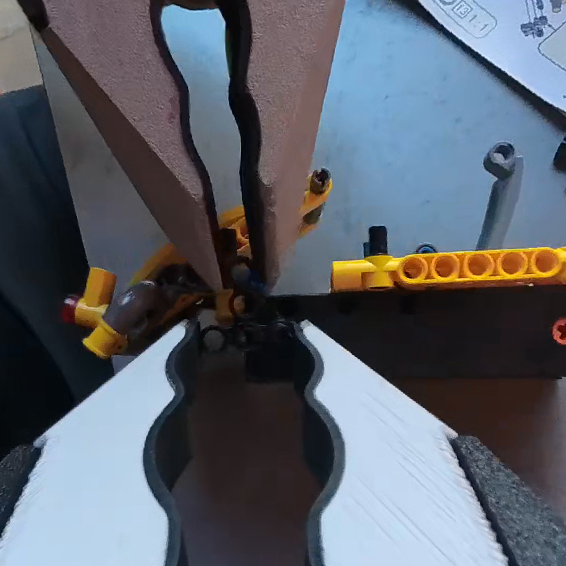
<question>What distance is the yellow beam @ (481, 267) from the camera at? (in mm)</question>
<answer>about 148 mm</answer>
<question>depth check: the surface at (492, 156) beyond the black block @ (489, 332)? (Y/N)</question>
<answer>Y</answer>
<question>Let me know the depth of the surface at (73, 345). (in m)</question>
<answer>about 0.325 m</answer>
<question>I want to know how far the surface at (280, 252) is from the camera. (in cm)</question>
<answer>about 13.9 cm</answer>
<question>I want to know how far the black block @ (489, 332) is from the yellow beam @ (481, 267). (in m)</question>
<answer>about 0.017 m</answer>
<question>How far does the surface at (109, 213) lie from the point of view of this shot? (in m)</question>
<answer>about 0.252 m</answer>
